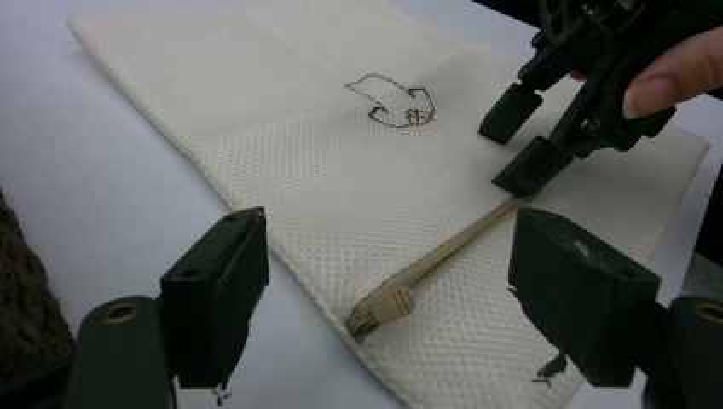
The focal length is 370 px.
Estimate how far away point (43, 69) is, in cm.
23.7
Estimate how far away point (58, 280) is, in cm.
14.6
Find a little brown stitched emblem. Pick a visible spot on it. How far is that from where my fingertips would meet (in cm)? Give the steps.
Where the fingertips would meet: at (393, 229), depth ≈ 11.4 cm
Little brown stitched emblem: at (393, 103), depth ≈ 28.2 cm
Forward = object depth - fingertip depth = 28.2 - 11.4 = 16.8 cm
Right of the fingertips ≈ 1.4 cm
Down from the fingertips ≈ -8.5 cm
Total distance = √(forward² + right² + down²) = √(16.8² + 1.4² + (-8.5)²) = 18.9 cm
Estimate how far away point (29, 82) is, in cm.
22.4
